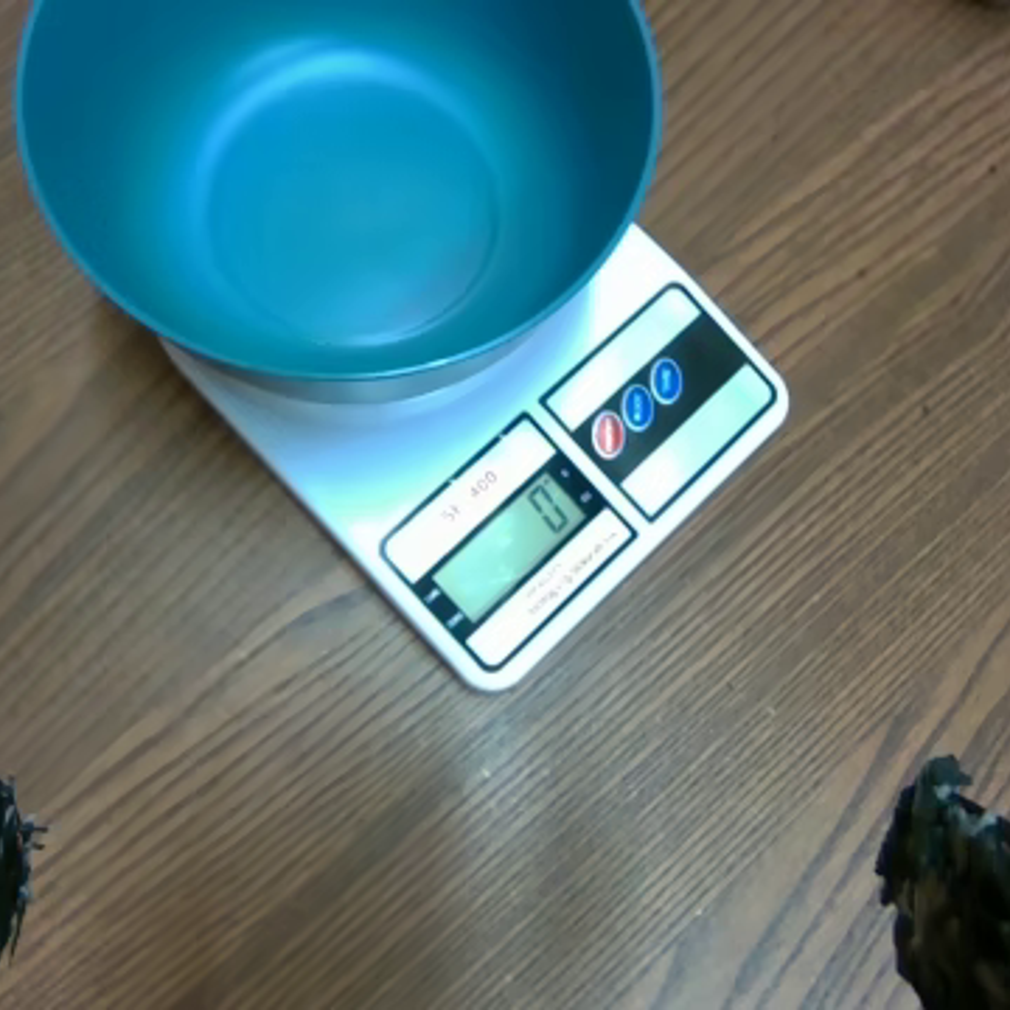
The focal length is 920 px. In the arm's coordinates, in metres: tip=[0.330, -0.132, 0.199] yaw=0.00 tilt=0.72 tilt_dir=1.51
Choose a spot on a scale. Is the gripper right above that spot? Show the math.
Scale: pixel (500, 489)
Going straight down, the gripper lands at: (429, 781)
Gap right in the picture ≈ 0.020 m
Gap up in the picture ≈ 0.092 m
Picture right, in the arm's axes = (cos(yaw), sin(yaw)) = (cos(0.00), sin(0.00)) = (1.000, 0.000)
Picture up, in the arm's axes = (-sin(yaw), cos(yaw)) = (0.000, 1.000)
Move = gap right × picture right + gap up × picture up = 0.020 × (1.000, 0.000) + 0.092 × (0.000, 1.000) = (0.020, 0.092) m
New position = tip + move = (0.330, -0.132) + (0.020, 0.092) = (0.350, -0.040) m
Distance to move = √(0.020² + 0.092²) = 0.094 m
Lined up (within 0.02 m)? 0.094 ≥ 0.02, so no
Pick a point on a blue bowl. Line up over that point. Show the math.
Blue bowl: pixel (338, 172)
Going straight down, the gripper lands at: (429, 781)
Gap right in the picture ≈ -0.035 m
Gap up in the picture ≈ 0.192 m
Picture right, in the arm's axes = (cos(yaw), sin(yaw)) = (cos(0.00), sin(0.00)) = (1.000, 0.000)
Picture up, in the arm's axes = (-sin(yaw), cos(yaw)) = (0.000, 1.000)
Move = gap right × picture right + gap up × picture up = -0.035 × (1.000, 0.000) + 0.192 × (0.000, 1.000) = (-0.035, 0.192) m
New position = tip + move = (0.330, -0.132) + (-0.035, 0.192) = (0.295, 0.060) m
Distance to move = √((-0.035)² + 0.192²) = 0.195 m
Already lined up (within 0.02 m)? 0.195 ≥ 0.02, so no
